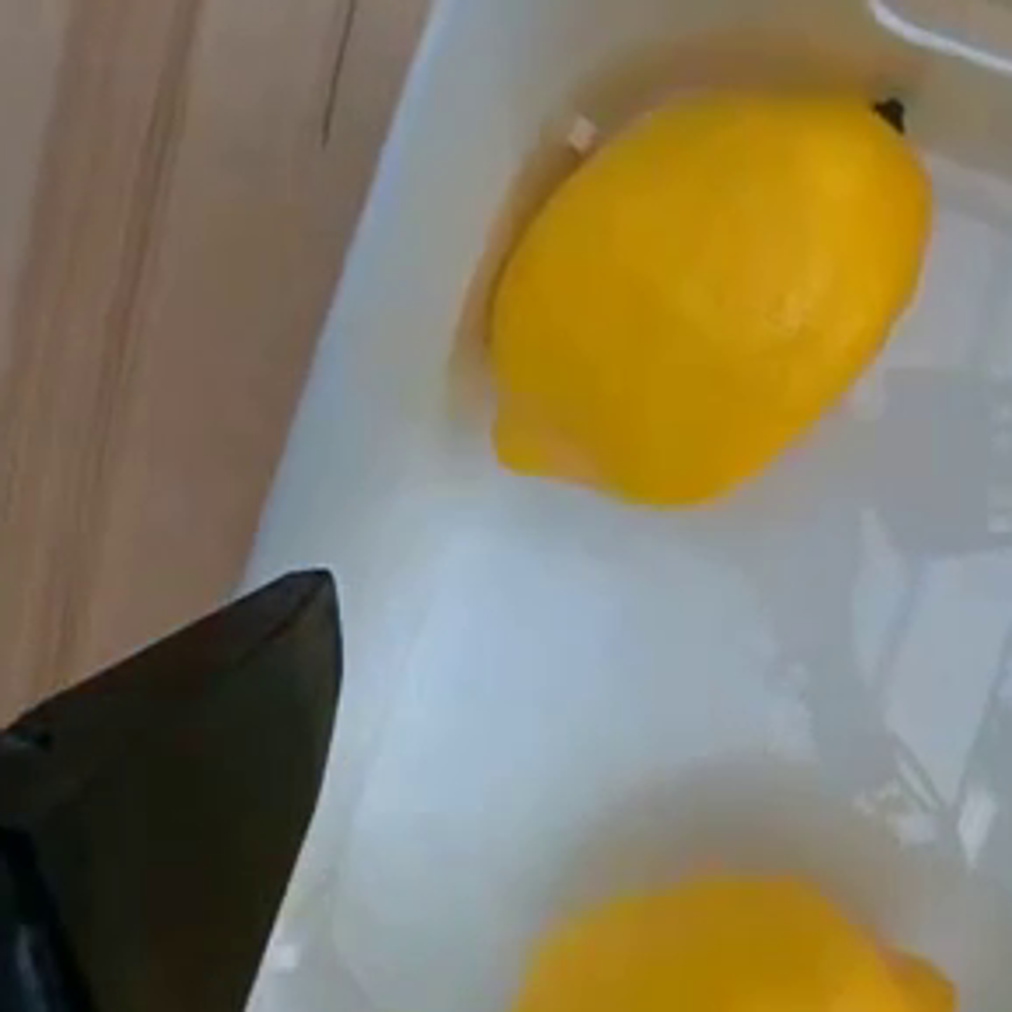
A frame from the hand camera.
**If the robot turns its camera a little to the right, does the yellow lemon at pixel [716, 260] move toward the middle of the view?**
Yes

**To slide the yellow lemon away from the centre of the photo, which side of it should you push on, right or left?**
Left

